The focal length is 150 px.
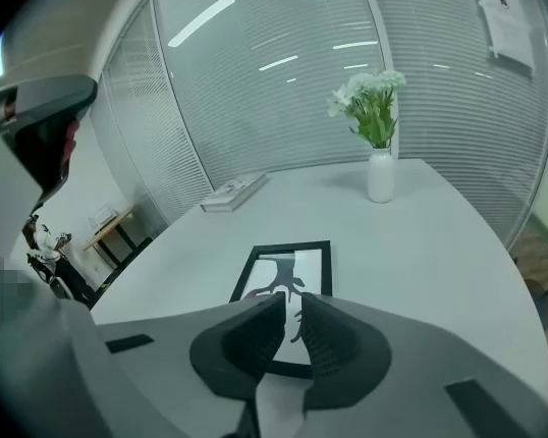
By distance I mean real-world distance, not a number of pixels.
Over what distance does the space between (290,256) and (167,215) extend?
1.774 meters

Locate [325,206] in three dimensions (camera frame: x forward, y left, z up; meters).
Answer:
(0.368, -0.128, 0.032)

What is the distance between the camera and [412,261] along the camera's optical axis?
0.174 metres

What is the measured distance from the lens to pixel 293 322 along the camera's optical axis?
174mm

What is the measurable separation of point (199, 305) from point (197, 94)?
969mm

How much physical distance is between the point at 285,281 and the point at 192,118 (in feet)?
3.294

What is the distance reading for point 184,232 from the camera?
50.3cm

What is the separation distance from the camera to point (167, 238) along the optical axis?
0.510 meters

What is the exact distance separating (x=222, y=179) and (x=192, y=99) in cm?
51.1

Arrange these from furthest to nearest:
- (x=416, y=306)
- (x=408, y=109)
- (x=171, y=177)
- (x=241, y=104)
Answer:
(x=171, y=177) → (x=241, y=104) → (x=408, y=109) → (x=416, y=306)

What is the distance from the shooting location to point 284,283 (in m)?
0.228

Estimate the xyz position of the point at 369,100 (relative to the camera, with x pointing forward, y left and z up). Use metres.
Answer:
(0.208, -0.170, 0.221)

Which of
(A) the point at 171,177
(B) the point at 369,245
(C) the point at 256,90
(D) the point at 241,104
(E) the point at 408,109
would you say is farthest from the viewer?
(A) the point at 171,177

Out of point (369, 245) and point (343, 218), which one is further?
point (343, 218)

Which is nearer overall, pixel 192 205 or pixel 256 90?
pixel 256 90

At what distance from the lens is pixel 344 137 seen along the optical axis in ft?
1.821

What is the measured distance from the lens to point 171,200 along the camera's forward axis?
134.3cm

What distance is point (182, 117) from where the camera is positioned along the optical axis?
77.8 centimetres

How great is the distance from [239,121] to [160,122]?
67.7cm

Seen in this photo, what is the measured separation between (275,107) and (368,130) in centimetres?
50.5

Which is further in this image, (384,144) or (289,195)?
(289,195)

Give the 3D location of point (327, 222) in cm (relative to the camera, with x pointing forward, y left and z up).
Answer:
(31.5, -11.4, -0.8)

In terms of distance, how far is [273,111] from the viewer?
1.984ft
